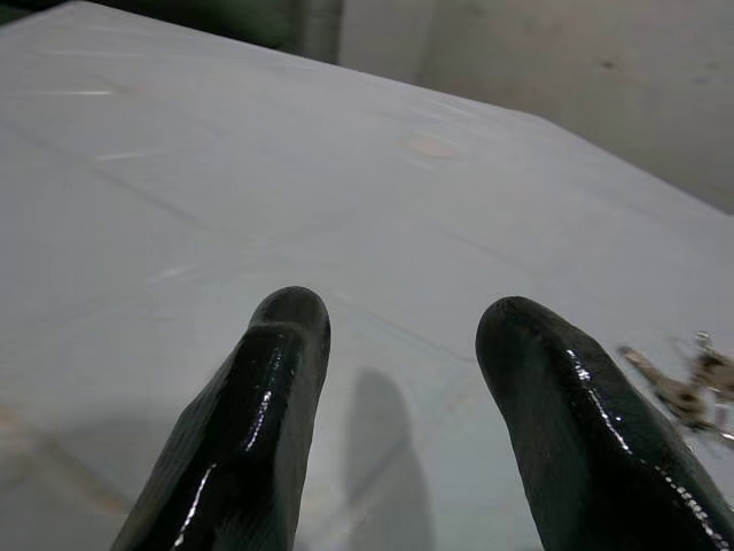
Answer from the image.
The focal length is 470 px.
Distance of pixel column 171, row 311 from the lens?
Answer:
Looks like 6.5 inches.
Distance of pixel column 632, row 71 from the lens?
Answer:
Looks like 34.4 inches.
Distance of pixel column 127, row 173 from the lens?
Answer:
Looks like 9.7 inches.
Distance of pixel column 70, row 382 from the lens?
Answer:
Looks like 5.1 inches.
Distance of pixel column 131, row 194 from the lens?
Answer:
Looks like 9.0 inches.
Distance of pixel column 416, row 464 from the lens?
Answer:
Looks like 5.5 inches.
